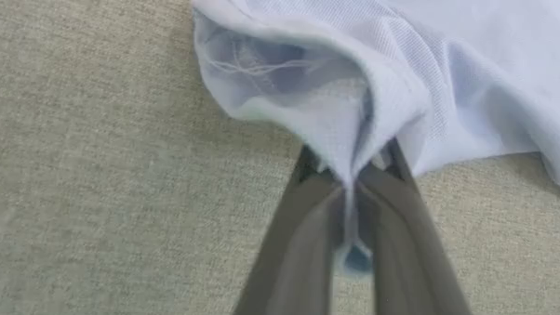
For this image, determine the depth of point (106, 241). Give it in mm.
160 mm
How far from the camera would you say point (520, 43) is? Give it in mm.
239 mm
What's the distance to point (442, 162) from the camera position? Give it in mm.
216 mm
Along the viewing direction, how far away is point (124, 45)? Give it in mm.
159 mm
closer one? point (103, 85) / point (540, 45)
point (103, 85)
